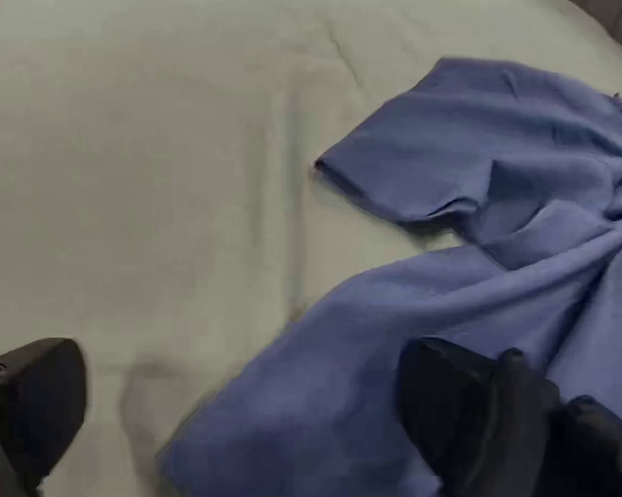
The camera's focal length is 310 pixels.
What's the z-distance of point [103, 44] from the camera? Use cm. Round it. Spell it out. Eighteen centimetres
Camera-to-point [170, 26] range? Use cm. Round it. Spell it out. Twenty centimetres
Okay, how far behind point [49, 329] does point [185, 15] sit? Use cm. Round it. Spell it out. Eleven centimetres
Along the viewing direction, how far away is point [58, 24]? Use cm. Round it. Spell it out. Twenty centimetres
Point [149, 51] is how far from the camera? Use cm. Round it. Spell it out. Eighteen centimetres
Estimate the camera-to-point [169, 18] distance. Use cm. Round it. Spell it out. Twenty centimetres
